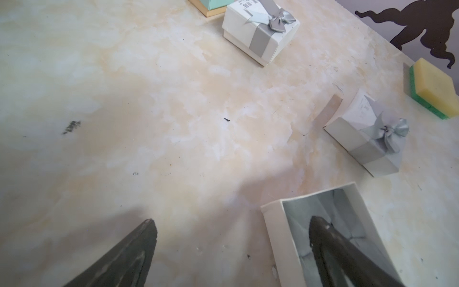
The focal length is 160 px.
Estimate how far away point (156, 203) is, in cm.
11.3
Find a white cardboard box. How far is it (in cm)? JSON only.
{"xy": [239, 30], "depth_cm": 19.5}
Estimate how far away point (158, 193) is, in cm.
11.6
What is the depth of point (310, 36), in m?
0.289
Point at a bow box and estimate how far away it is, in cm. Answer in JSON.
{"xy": [365, 128], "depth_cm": 17.2}
